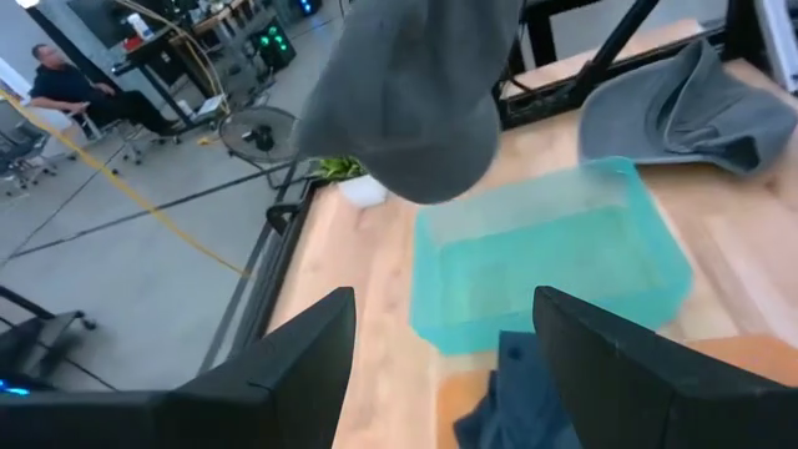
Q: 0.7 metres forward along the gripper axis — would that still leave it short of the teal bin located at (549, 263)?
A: no
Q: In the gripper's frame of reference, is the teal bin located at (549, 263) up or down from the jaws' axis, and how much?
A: down by 0.142 metres
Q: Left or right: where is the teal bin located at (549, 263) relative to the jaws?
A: right
